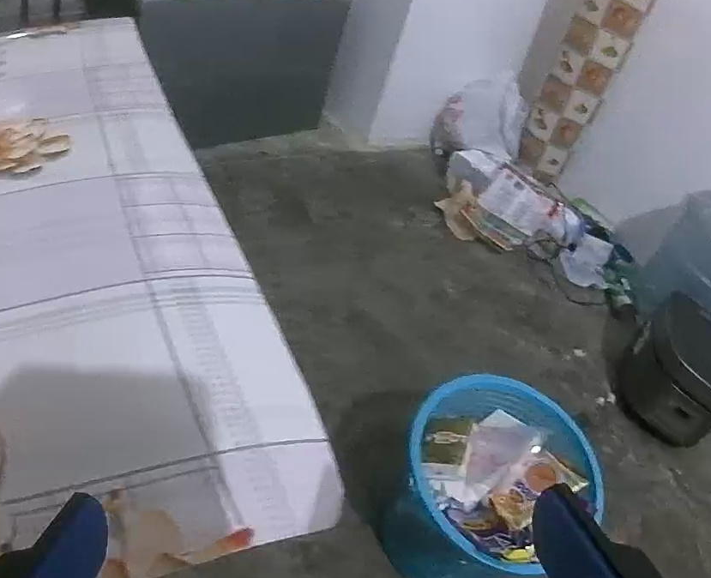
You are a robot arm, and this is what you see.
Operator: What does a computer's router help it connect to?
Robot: a network or the internet
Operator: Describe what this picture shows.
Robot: A room with a cloth-covered table on the left, a blue basket of wrappers on a dark floor, and a heap of bags and papers by the wall.
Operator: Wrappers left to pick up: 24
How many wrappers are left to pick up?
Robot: 24 wrappers
Operator: Depth of the point located at (x=678, y=376) from the viewer? Round it.
Robot: 0.9 m
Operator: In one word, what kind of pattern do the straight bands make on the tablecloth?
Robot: lines
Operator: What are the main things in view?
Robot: table, basket, wrappers, pile of litter, black container
